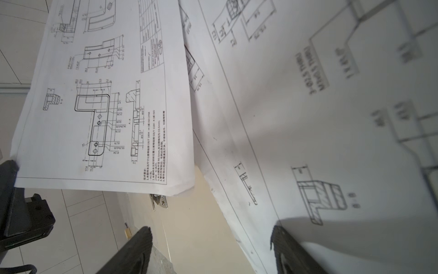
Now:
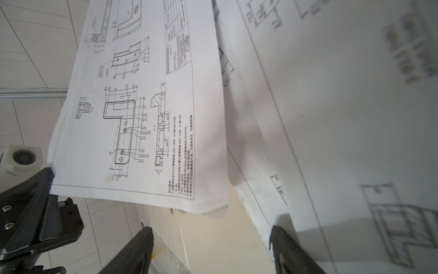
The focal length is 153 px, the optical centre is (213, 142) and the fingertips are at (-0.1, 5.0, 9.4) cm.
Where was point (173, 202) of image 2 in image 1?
[148, 188]
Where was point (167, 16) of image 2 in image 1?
[142, 20]
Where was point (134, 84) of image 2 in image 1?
[108, 79]
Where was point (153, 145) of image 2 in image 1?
[128, 137]
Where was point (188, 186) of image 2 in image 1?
[161, 172]
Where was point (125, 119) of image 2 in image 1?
[99, 112]
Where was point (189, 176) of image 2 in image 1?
[162, 164]
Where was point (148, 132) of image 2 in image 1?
[123, 125]
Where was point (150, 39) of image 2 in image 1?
[125, 37]
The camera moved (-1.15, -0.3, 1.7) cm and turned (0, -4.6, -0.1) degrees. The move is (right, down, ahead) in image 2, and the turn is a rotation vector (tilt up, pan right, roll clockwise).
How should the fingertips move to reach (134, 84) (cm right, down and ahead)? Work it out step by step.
Match in image 1: (108, 79)
Lens distortion: small
Corrected for the turn = (108, 79) rotated by (0, 4.6, 0.1) degrees = (125, 82)
Disparity in x = 125 − 134 = -9 px, too small to triangulate
Depth by eye ≈ 15.7 cm
Right of the camera ≈ -8.1 cm
Down from the camera ≈ -5.6 cm
Offset = (right, down, depth) − fingertips = (-8.1, -5.6, 15.7) − (-0.1, 5.0, 9.4) = (-8.0, -10.6, 6.3) cm
Between the fingers? no
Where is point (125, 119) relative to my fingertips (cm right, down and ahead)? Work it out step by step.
Match in image 1: (99, 112)
Lens distortion: small
Corrected for the turn = (99, 112) rotated by (0, 4.6, 0.1) degrees = (117, 113)
Disparity in x = 117 − 125 = -8 px, too small to triangulate
Depth by eye ≈ 15.5 cm
Right of the camera = (x − centre x) × depth ÷ focal length = (125 − 213) × 15.5 ÷ 153 = -8.9 cm
Down from the camera = (y − centre y) × depth ÷ focal length = (119 − 142) × 15.5 ÷ 153 = -2.3 cm
Offset = (right, down, depth) − fingertips = (-8.9, -2.3, 15.5) − (-0.1, 5.0, 9.4) = (-8.8, -7.3, 6.1) cm
Between the fingers? no
